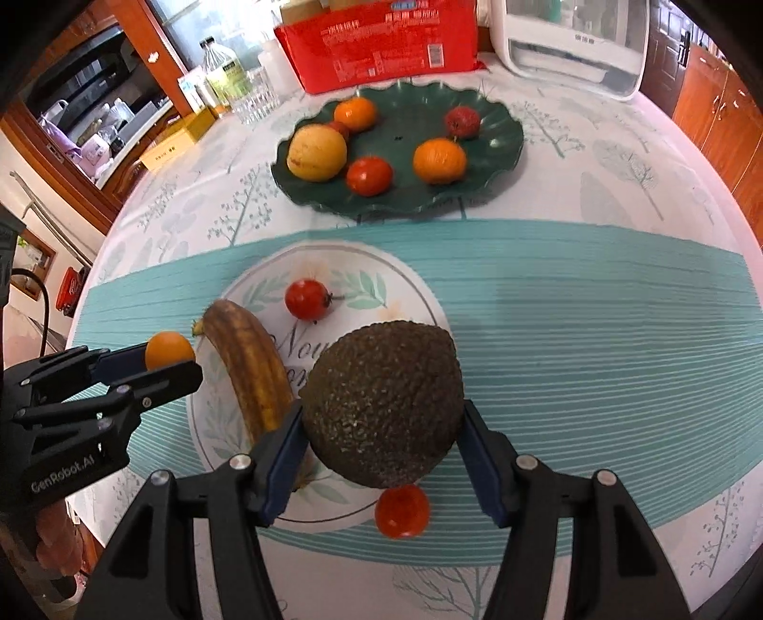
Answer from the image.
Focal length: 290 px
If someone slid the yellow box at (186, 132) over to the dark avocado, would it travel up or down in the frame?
Down
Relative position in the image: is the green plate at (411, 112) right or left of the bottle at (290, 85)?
Right
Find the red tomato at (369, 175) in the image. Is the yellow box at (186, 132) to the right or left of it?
Left
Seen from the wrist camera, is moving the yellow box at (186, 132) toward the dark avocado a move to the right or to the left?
Right
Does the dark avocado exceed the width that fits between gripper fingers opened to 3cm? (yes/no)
Yes
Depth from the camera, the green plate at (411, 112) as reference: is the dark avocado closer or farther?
Closer
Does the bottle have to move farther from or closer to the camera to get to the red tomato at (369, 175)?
Closer
